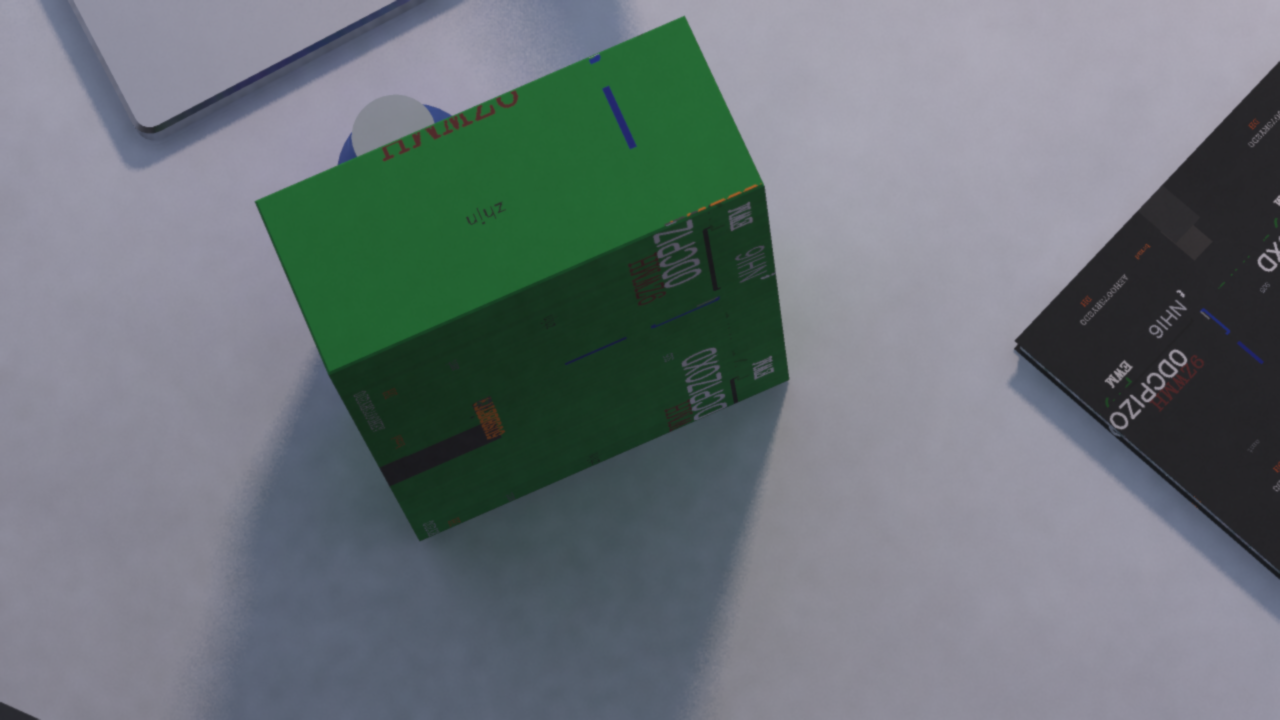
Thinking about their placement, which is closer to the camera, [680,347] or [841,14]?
[680,347]

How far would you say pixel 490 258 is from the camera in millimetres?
1248

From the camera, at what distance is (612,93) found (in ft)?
4.137

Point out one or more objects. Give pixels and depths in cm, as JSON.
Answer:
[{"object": "box", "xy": [540, 278], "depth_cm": 124.5}]

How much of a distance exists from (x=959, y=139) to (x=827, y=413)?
120mm

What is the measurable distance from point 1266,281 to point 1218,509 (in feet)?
0.297

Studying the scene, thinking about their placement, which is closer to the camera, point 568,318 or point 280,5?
point 568,318

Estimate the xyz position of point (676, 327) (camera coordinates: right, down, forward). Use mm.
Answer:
(13, -11, 1350)

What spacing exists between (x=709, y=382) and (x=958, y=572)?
11.9 cm

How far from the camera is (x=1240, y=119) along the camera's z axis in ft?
4.843

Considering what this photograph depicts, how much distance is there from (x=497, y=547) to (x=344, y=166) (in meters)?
0.246

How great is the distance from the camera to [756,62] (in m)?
1.509

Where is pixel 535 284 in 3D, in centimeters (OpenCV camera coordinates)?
(-3.4, -2.4, 124.6)

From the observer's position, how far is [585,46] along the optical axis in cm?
151.6

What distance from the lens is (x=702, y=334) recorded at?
1.371 metres

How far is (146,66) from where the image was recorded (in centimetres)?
151.4

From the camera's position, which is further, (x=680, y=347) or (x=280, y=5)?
(x=280, y=5)

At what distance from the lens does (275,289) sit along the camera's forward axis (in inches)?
58.95
